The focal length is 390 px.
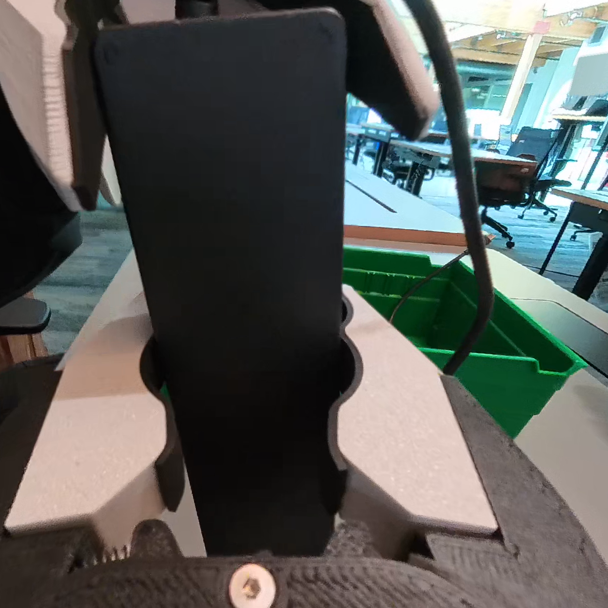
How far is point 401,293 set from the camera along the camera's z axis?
19.12 inches

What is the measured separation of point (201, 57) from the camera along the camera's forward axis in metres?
0.065

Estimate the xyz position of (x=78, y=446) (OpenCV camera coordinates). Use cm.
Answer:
(-4.2, 2.6, 6.6)

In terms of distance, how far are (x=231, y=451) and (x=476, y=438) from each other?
5.7 centimetres

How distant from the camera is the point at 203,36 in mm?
64

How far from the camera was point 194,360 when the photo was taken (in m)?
0.090

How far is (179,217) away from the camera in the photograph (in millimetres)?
76

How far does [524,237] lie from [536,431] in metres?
4.539

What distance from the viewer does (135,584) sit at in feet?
0.151

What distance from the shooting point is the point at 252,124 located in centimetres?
7.1

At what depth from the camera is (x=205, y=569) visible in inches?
1.93

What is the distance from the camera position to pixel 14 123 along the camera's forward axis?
187 mm

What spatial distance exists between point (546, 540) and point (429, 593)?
0.95 inches

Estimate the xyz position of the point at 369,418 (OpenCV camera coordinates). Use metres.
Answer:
(0.012, 0.023, 0.080)

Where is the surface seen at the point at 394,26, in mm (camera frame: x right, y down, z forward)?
(15, -51, 76)
